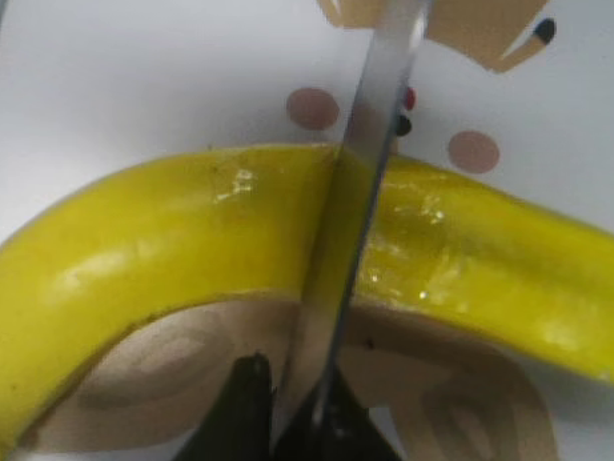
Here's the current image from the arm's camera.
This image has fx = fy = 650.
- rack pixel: not in this picture
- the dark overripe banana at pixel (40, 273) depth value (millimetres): dark overripe banana not visible
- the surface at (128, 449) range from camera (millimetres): 146
